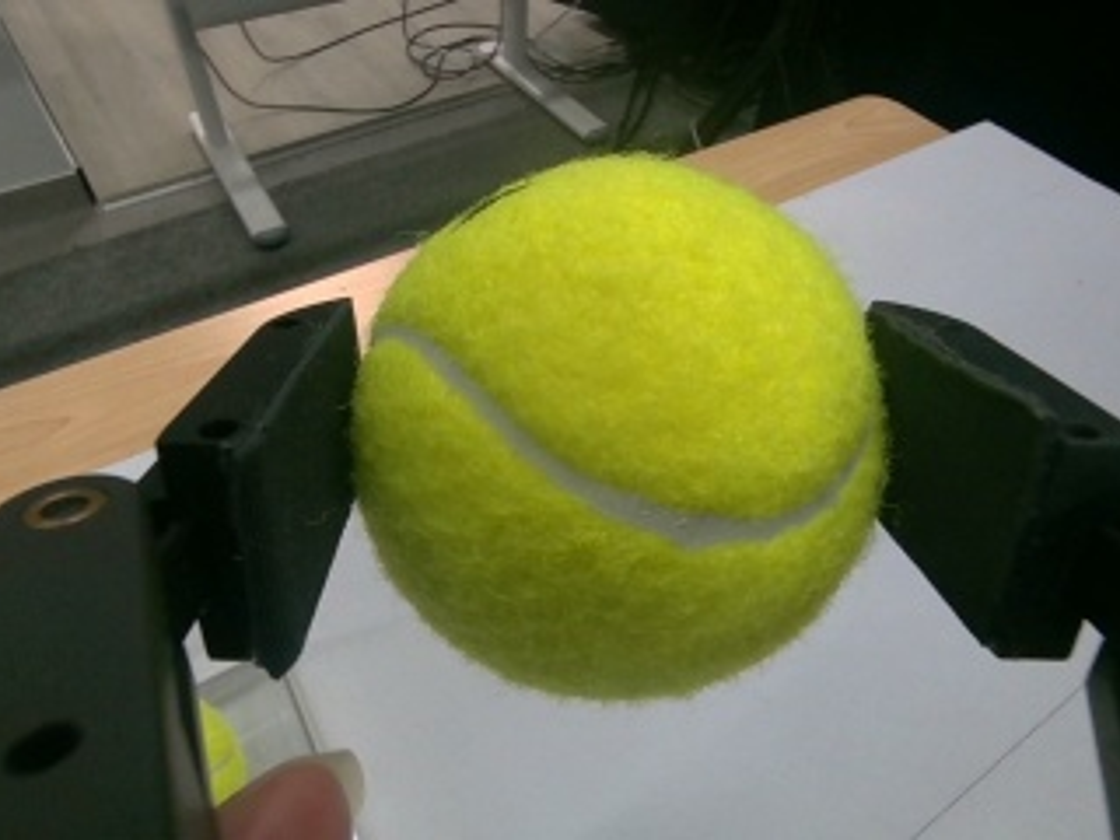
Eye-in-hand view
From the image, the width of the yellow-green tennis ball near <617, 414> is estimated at 6.7 cm.
